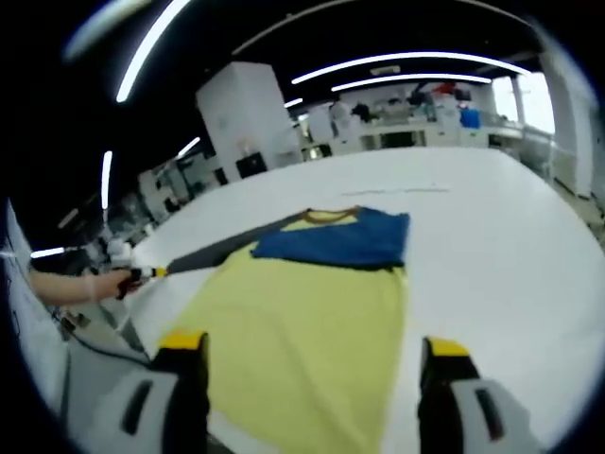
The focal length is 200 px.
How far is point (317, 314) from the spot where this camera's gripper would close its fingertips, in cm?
10.9

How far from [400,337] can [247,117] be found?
10.013 feet

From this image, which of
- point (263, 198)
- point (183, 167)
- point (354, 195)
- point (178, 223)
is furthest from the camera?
point (183, 167)

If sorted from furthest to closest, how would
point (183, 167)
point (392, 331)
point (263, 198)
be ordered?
1. point (183, 167)
2. point (263, 198)
3. point (392, 331)

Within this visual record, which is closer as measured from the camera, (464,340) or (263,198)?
(464,340)

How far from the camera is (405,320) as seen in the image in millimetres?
187

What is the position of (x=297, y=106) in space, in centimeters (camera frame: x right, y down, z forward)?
(-42.7, -415.6, 487.5)

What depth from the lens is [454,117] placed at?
1501 mm

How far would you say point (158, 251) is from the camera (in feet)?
2.386

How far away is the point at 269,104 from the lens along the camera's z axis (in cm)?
256.6

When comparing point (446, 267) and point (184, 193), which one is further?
point (184, 193)

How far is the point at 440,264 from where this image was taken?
0.758 ft

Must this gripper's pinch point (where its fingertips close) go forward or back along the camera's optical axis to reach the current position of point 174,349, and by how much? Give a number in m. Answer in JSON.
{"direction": "back", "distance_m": 0.056}

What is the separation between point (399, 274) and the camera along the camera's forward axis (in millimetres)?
235

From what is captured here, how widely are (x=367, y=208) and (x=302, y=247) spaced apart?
16.8cm

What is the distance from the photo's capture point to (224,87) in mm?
2061

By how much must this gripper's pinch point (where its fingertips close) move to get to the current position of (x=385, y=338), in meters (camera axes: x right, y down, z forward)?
(0.064, 0.040, 0.050)

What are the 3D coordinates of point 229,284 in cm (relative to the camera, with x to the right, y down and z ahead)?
(-15.1, 7.2, 33.8)

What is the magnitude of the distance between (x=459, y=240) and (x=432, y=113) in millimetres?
6069

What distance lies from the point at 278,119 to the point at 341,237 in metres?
3.226

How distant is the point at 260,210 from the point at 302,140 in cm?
232.1

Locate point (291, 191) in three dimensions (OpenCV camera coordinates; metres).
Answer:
(-0.073, -0.197, 0.709)

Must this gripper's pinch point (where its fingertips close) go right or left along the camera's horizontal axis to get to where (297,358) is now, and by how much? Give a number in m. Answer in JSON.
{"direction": "left", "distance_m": 0.027}

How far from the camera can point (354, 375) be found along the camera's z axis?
0.509 feet

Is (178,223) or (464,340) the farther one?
(178,223)

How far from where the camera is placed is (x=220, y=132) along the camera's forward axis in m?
2.565

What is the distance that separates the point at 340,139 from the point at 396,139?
49.94 inches
